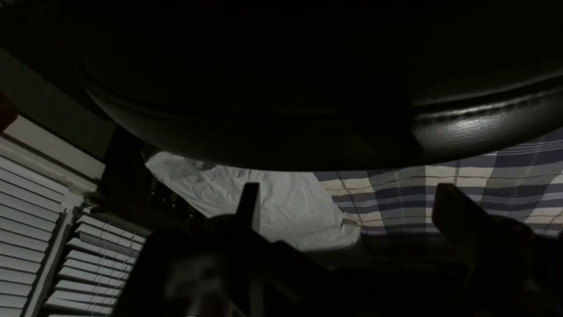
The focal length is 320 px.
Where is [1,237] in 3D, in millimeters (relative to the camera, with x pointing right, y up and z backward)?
(-583, -160, -669)

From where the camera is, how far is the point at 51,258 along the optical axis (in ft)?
2.41

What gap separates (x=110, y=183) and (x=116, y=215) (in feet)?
0.27

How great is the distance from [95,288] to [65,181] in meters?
0.28

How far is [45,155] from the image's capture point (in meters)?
0.72

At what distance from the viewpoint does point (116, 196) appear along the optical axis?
82.9 centimetres

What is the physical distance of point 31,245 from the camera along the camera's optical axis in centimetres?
71.0

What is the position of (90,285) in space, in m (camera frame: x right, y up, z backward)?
(-0.477, -0.312, -0.800)

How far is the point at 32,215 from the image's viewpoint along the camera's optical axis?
714 mm

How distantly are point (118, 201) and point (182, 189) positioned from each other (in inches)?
6.78

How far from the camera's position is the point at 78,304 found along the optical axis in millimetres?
776

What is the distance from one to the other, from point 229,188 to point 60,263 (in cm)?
42.3

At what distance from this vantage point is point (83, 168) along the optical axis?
77.6 centimetres

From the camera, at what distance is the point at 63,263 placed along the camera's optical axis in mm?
751

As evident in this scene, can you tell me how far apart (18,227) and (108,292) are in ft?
0.88

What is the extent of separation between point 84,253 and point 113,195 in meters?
0.15

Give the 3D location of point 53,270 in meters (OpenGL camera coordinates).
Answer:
(-0.524, -0.254, -0.735)

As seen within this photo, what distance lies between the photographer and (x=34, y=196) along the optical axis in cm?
71.8
